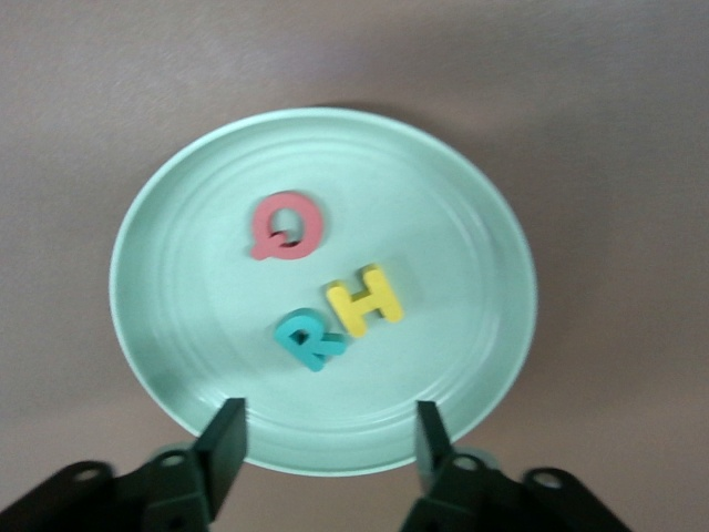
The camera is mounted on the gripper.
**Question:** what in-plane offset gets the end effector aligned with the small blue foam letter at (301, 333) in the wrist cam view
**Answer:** Aligning the claw with the small blue foam letter at (301, 333) in the gripper's frame takes 0.020 m to the left and 0.023 m up.

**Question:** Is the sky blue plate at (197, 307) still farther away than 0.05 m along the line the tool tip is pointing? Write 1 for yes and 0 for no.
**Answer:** 1

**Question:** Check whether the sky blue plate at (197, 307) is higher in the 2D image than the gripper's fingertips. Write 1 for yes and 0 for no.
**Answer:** 1.

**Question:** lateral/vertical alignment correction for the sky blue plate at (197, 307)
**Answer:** In the wrist camera view, aligning the jaws with the sky blue plate at (197, 307) takes a move of 0.074 m to the left and 0.037 m up.

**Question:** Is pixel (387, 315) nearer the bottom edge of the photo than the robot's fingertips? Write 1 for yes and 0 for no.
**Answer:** 0.

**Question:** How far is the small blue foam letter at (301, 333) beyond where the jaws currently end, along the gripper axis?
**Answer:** The approach depth from the fingertips to the small blue foam letter at (301, 333) is about 0.066 m.

